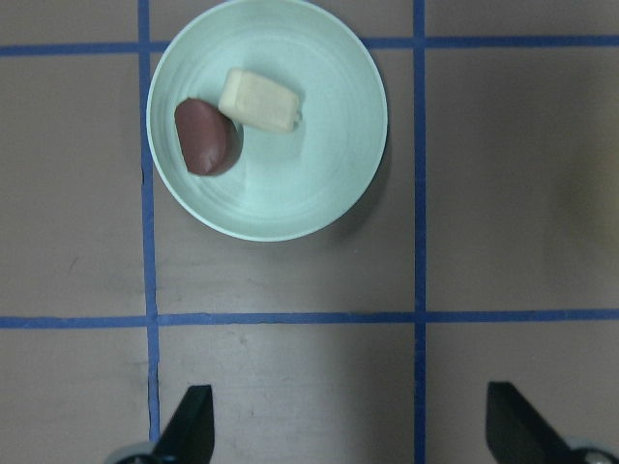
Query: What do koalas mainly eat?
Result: Koalas mainly eat eucalyptus leaves.
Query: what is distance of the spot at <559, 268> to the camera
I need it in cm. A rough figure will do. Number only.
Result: 40
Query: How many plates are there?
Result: One plate.
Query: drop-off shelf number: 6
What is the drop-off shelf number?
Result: The drop-off shelf number is 6.
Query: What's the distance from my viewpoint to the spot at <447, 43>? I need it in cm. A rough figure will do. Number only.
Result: 39
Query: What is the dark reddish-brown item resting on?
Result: A round plate.
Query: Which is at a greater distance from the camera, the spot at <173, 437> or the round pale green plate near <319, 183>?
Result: round pale green plate near <319, 183>
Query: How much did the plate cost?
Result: Can't tell from the photo.
